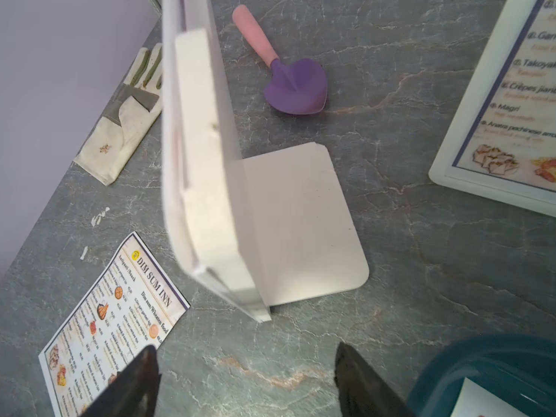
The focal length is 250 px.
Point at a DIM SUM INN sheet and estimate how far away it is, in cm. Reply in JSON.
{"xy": [132, 306], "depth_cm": 30.8}
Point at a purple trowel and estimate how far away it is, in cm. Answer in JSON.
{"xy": [297, 89], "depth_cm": 30.6}
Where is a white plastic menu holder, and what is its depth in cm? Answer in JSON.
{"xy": [299, 239], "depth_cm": 25.2}
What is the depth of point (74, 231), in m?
0.403
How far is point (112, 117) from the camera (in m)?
0.454
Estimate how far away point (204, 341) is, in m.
0.259
